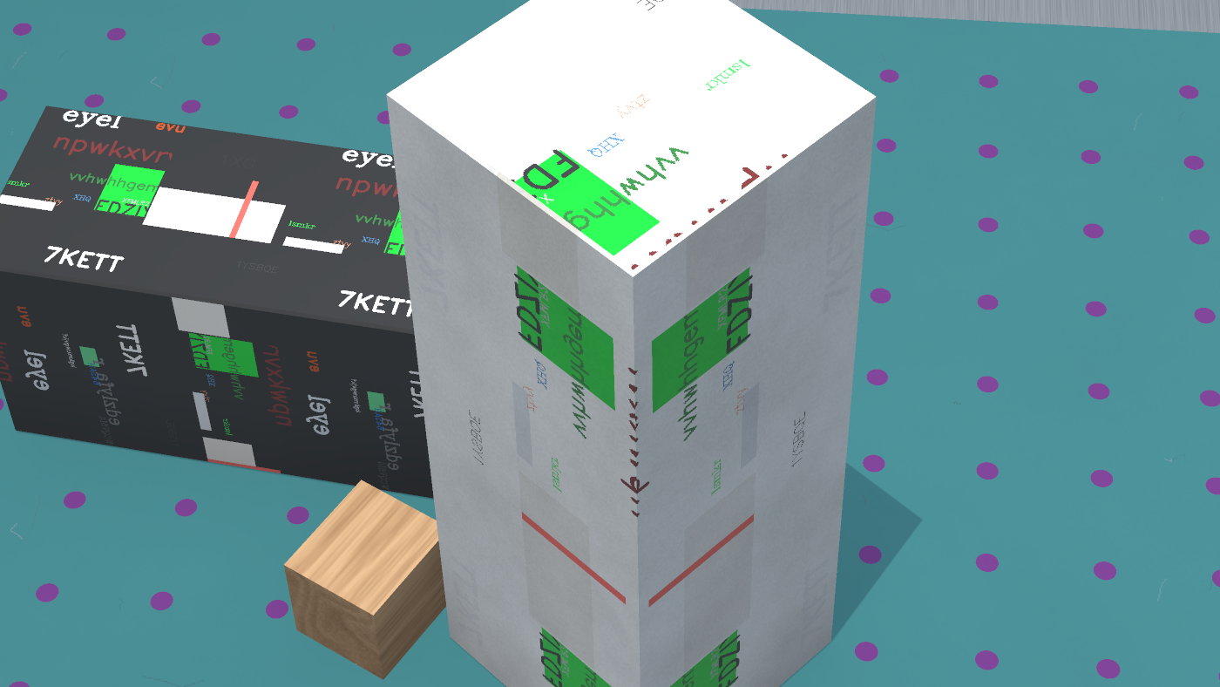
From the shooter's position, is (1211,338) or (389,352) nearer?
(389,352)

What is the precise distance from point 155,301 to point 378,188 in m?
0.07

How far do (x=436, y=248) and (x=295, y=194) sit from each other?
152mm

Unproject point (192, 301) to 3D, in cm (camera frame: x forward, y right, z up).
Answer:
(69.1, -11.4, 1.1)

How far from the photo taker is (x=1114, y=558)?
719mm

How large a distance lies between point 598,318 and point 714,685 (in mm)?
159

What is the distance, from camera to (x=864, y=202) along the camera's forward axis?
56.8 cm

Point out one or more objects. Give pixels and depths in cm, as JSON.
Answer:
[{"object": "box", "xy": [211, 300], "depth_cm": 69.0}]

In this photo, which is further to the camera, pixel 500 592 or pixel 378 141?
pixel 378 141

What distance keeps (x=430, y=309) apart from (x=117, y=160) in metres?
0.17

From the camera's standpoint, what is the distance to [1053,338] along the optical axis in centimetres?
77.2

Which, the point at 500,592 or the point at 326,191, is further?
the point at 326,191

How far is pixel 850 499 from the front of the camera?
0.73m

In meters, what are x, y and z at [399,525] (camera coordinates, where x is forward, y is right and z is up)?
(0.692, -0.057, -0.049)

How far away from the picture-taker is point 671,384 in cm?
54.9

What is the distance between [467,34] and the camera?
867 mm

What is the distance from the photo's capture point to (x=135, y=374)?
2.368 ft

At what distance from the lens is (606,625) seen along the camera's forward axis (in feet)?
2.03
